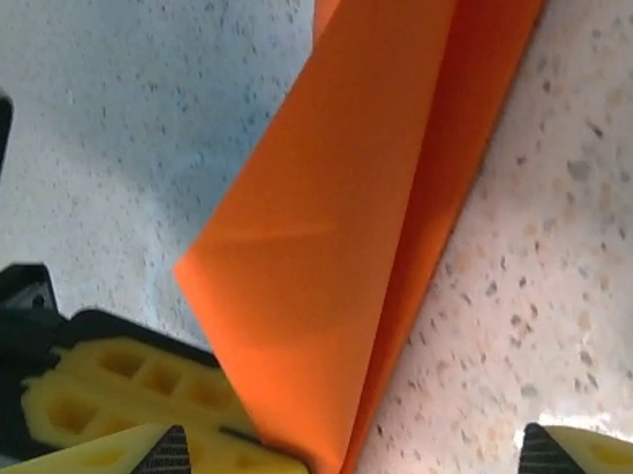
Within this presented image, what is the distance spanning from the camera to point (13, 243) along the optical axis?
1.705 feet

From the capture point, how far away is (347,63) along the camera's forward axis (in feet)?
0.368

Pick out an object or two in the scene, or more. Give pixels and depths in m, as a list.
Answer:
- paper (392,183): 0.119 m

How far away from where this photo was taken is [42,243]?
1.440 feet

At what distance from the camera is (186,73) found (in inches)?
8.98

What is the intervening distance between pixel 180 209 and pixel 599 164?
6.75 inches

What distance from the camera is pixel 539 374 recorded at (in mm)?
117

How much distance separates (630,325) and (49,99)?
1.216 ft

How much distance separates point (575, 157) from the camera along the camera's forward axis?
10.7cm

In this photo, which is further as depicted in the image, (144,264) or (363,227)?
(144,264)

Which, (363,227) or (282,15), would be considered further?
(282,15)

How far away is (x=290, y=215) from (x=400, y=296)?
1.25 inches

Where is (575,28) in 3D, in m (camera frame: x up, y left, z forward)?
(0.035, -0.044, 0.104)

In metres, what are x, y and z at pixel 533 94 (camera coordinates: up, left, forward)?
(0.026, -0.039, 0.112)

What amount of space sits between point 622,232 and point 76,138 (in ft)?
1.016

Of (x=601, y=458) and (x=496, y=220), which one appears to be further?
(x=496, y=220)

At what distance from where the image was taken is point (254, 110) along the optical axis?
0.192m

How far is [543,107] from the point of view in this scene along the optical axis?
0.111 metres
